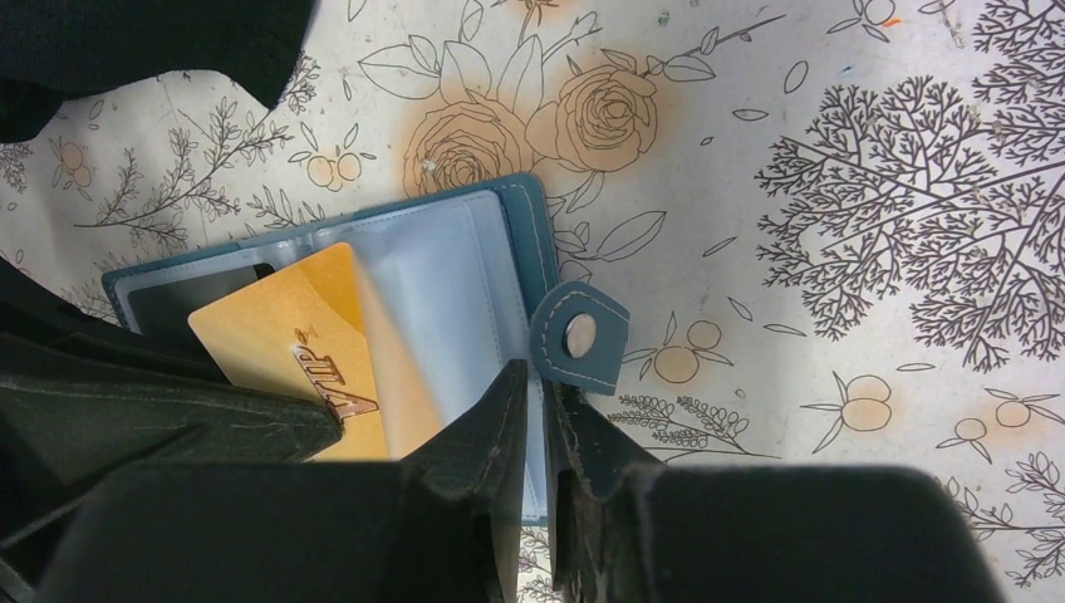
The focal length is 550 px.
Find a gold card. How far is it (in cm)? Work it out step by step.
Pixel: (283, 332)
Edges: (225, 374), (368, 349)
Apparent span = sqrt((368 - 225)**2 + (374 - 349)**2) = 145 px
Physical span ~ 4.5 cm
Distance = focal length * physical span / apparent span = 550 * 4.5 / 145 = 17.1 cm
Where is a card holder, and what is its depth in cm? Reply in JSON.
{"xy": [471, 308], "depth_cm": 15.4}
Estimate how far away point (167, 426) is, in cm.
14.7
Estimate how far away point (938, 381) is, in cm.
12.8
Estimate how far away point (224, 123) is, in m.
0.17
